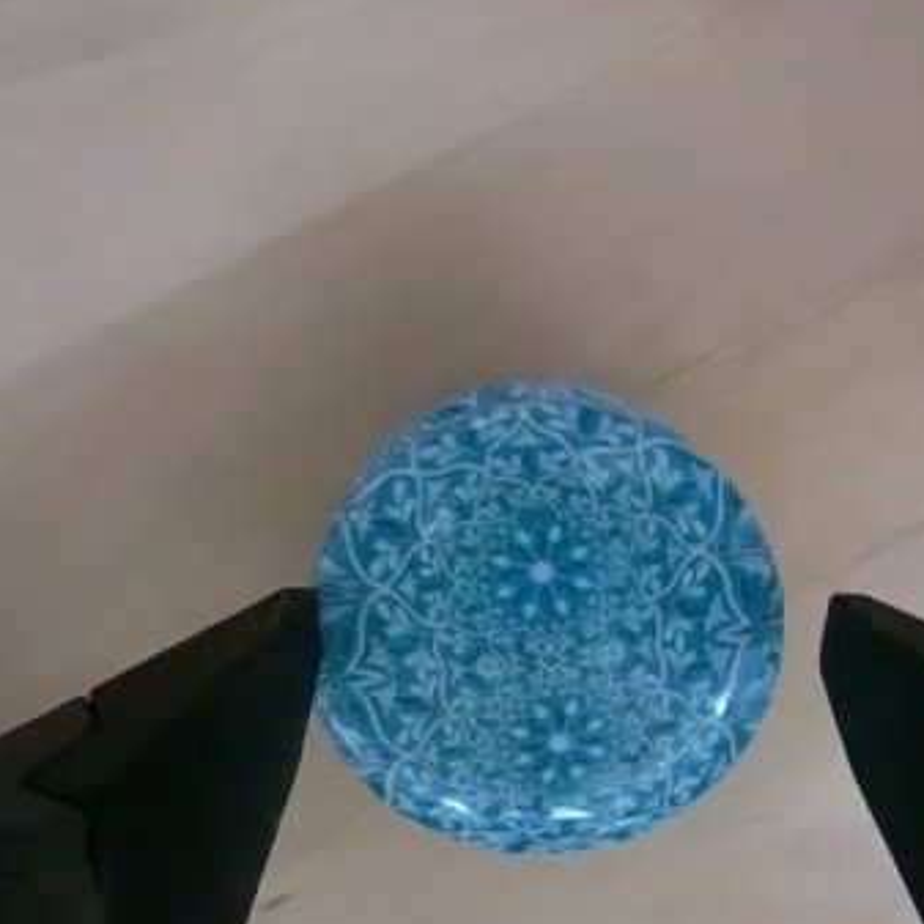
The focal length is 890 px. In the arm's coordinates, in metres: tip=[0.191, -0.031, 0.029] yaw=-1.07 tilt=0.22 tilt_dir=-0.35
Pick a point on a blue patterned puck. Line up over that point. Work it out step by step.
Blue patterned puck: pixel (544, 618)
Going straight down, the gripper lands at: (559, 617)
Gap right in the image ≈ -0.001 m
Gap up in the image ≈ 0.000 m
Image right, in the arm's axes = (cos(yaw), sin(yaw)) = (cos(-1.07), sin(-1.07)) = (0.480, -0.877)
Image up, in the arm's axes = (-sin(yaw), cos(yaw)) = (0.877, 0.480)
Move = gap right · image right + gap up · image up = -0.001 · (0.480, -0.877) + 0.000 · (0.877, 0.480) = (0.000, 0.001) m
Goal = tip + move = (0.191, -0.031) + (0.000, 0.001) = (0.191, -0.030) m
Length of the move = √(0.000² + 0.001²) = 0.001 m
Lined up to begin with (within 0.02 m)? 0.001 < 0.02, so yes
